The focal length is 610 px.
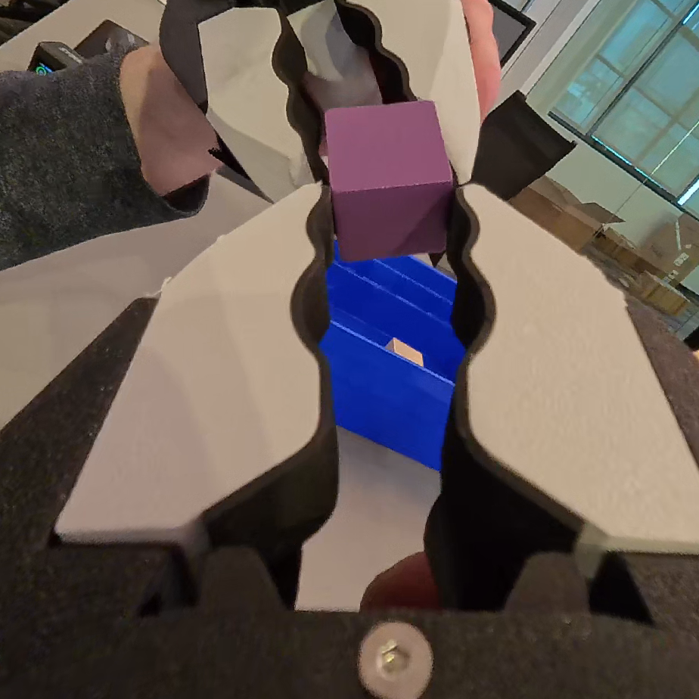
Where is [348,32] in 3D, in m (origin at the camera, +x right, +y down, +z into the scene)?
(0.000, -0.101, 0.178)

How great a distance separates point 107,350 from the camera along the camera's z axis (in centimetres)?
8.7

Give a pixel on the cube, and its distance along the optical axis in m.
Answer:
(388,184), 0.119 m

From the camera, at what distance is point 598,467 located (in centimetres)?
7.1

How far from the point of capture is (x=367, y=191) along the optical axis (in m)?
0.120

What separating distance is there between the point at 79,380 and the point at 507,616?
0.191ft

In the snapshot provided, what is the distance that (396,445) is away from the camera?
1.933 ft

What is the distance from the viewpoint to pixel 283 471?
2.84 inches

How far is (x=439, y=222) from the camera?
5.15 inches

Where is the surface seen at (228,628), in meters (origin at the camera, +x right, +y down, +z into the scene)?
(-0.010, 0.022, 0.057)

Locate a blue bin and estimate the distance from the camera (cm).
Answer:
[388,396], 54.3 cm

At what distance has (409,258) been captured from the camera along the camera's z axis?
684mm

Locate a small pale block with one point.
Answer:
[404,350]

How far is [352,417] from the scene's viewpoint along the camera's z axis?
0.566 meters
